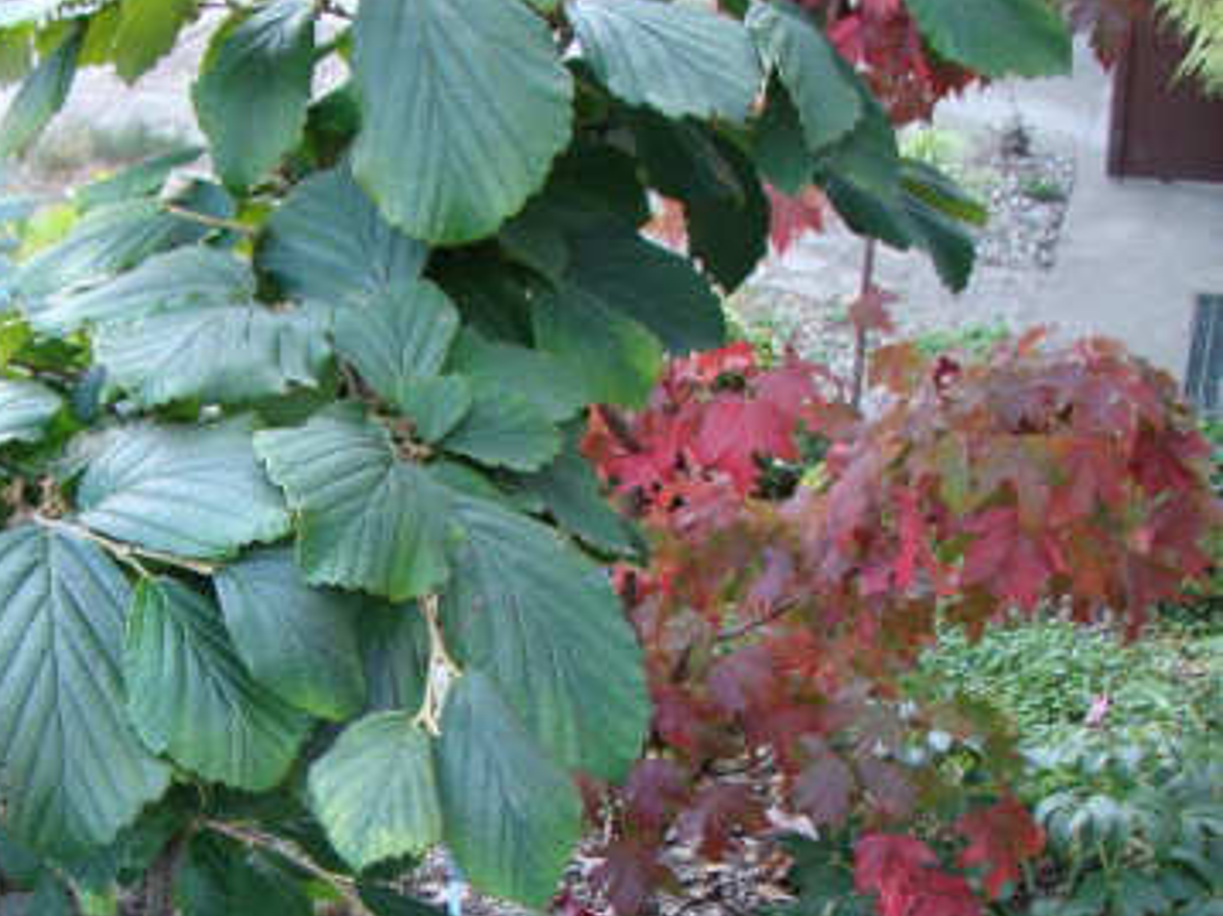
### If you measured straight from the large green leaf near column 49, row 688 to point column 394, row 104 with a ruler, what would you get?
distance from the large green leaf near column 49, row 688 to point column 394, row 104 is roughly 240mm

### point column 394, row 104 vs point column 1094, row 815, which is further away
Of point column 394, row 104 and point column 1094, row 815, the camera is farther from point column 1094, row 815.

### Could you estimate how far the large green leaf near column 49, row 688 is from the camera?
The large green leaf near column 49, row 688 has a depth from the camera of 976mm.

### Which lies at the greater depth: point column 363, row 623 or point column 1098, row 391?
From the camera's viewpoint, the farther of point column 363, row 623 and point column 1098, row 391 is point column 1098, row 391.

